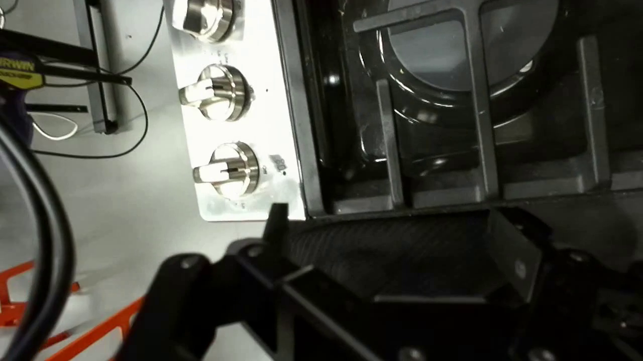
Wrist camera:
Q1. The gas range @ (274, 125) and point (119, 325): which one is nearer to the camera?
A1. Looks like the gas range @ (274, 125).

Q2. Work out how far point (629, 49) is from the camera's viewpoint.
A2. The depth is 26.6 cm.

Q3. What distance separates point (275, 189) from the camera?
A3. It's 32.0 cm away.

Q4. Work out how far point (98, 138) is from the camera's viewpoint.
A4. About 163.8 cm.

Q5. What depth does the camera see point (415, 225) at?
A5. I'd say 29.7 cm.

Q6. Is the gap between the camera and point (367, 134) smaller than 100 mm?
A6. No

